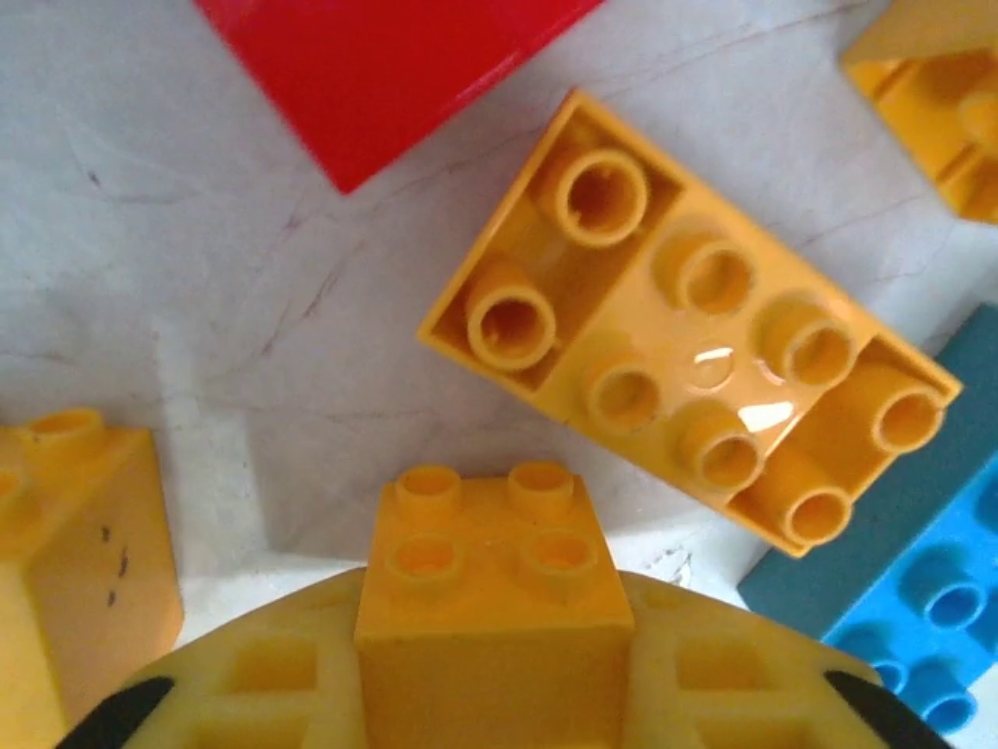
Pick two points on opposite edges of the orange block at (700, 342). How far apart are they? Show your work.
True span ≈ 3.1 cm
Edge pixels: (627, 458), (769, 236)
Span in pixels = √((769 − 627)² + (458 − 236)²) = 264 px
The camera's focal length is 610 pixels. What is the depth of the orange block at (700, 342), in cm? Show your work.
Depth = focal length × true span ÷ span in pixels = 610 × 3.1 ÷ 264 = 7.2 cm
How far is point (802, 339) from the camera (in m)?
0.07
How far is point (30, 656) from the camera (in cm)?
6.6
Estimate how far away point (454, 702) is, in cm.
7.1
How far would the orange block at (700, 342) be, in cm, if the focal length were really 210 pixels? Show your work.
Depth = focal length × true span ÷ span in pixels = 210 × 3.1 ÷ 264 = 2.5 cm
